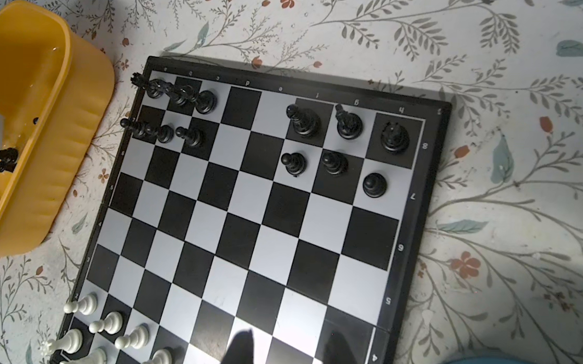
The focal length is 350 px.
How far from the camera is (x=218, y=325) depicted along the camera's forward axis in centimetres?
26.9

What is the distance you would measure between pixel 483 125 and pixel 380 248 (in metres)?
0.10

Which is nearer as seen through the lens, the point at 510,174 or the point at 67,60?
the point at 510,174

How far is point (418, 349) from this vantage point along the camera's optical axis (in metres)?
0.23

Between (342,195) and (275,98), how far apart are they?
0.09m

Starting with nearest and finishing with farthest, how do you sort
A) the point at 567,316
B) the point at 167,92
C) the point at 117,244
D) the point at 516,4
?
the point at 567,316 → the point at 516,4 → the point at 167,92 → the point at 117,244

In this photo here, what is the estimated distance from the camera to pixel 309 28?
29.2 cm

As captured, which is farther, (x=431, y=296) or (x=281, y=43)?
(x=281, y=43)

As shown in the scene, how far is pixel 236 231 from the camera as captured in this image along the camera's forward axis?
274mm

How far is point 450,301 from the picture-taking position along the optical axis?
0.23 metres

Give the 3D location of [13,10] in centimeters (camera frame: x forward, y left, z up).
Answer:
(36.3, 29.9, 17.4)

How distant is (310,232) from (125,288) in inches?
6.87

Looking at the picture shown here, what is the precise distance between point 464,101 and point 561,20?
7.5 centimetres

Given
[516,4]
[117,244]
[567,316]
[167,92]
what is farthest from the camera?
[117,244]

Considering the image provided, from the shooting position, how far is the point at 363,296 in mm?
233

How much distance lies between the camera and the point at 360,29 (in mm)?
273

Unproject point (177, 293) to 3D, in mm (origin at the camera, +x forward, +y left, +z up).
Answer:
(288, 91, -82)

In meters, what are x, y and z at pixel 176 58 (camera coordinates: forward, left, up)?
(0.346, 0.116, 0.118)

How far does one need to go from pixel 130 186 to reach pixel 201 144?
0.271ft

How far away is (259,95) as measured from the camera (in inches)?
11.14

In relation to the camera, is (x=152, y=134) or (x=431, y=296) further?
(x=152, y=134)

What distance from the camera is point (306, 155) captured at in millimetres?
261
